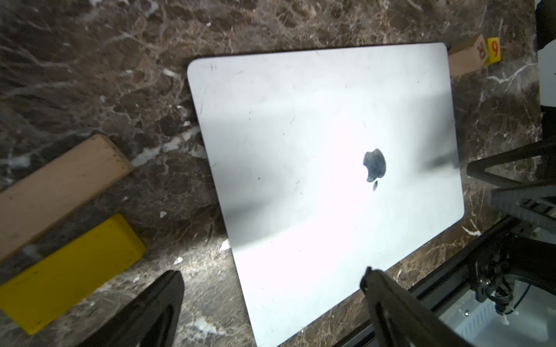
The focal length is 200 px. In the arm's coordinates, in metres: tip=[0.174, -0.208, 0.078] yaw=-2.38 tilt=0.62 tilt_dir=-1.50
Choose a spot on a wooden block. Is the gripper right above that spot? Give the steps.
Wooden block: at (60, 186)
Going straight down, the gripper lands at: (239, 236)
Error right in the picture: about -0.100 m
Error up in the picture: about 0.043 m
Picture right, in the arm's axes = (cos(yaw), sin(yaw)) = (cos(-2.38), sin(-2.38)) = (-0.724, -0.690)
Picture up, in the arm's axes = (-sin(yaw), cos(yaw)) = (0.690, -0.724)
Move = error right * picture right + error up * picture up = -0.100 * (-0.724, -0.690) + 0.043 * (0.690, -0.724) = (0.102, 0.038) m
Goal = tip + move = (0.174, -0.208) + (0.102, 0.038) = (0.276, -0.170) m
Length of the move = sqrt(0.102^2 + 0.038^2) = 0.109 m
Lined up (within 0.02 m)? 0.109 >= 0.02, so no
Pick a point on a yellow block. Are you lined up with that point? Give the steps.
Yellow block: at (69, 270)
Going straight down, the gripper lands at: (239, 236)
Error right in the picture: about -0.097 m
Error up in the picture: about -0.002 m
Picture right, in the arm's axes = (cos(yaw), sin(yaw)) = (cos(-2.38), sin(-2.38)) = (-0.724, -0.690)
Picture up, in the arm's axes = (-sin(yaw), cos(yaw)) = (0.690, -0.724)
Move = error right * picture right + error up * picture up = -0.097 * (-0.724, -0.690) + (-0.002) * (0.690, -0.724) = (0.069, 0.068) m
Goal = tip + move = (0.174, -0.208) + (0.069, 0.068) = (0.243, -0.140) m
Length of the move = sqrt(0.069^2 + 0.068^2) = 0.097 m
Lined up (within 0.02 m)? 0.097 >= 0.02, so no
